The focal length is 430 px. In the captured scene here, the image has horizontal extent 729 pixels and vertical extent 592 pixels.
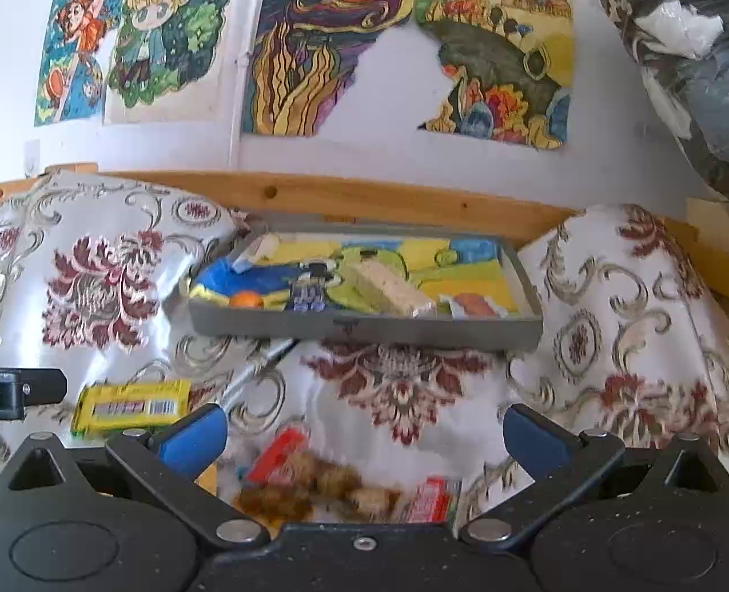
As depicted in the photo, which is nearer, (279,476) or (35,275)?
(279,476)

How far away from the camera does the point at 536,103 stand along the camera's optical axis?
58.7 cm

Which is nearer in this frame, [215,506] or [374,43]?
[215,506]

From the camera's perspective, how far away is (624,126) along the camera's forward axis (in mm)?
570

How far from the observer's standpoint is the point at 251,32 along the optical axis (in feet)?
1.981

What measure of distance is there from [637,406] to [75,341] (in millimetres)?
503

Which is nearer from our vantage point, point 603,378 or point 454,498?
point 454,498

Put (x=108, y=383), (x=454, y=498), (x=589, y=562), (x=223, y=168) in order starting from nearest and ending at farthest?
1. (x=589, y=562)
2. (x=454, y=498)
3. (x=108, y=383)
4. (x=223, y=168)

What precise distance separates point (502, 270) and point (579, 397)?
0.250m

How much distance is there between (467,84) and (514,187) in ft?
0.590

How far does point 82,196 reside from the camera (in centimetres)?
47.5

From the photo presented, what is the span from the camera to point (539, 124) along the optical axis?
59.6 centimetres

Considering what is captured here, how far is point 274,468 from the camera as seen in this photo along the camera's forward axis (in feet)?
0.928

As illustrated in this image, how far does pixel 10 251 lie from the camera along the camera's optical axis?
394mm

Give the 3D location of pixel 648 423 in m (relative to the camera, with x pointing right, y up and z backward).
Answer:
(0.199, -0.088, -0.241)

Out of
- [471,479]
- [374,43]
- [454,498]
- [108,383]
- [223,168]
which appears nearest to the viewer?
[454,498]

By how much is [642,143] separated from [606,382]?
51.1 cm

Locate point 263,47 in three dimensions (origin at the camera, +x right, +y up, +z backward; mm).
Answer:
(-168, 413, -610)

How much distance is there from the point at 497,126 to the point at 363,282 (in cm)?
35.3

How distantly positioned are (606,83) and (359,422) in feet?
2.110

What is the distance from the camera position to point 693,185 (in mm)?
569

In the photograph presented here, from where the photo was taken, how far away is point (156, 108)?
2.160 ft

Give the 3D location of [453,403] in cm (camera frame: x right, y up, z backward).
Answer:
(7.4, -8.8, -34.0)
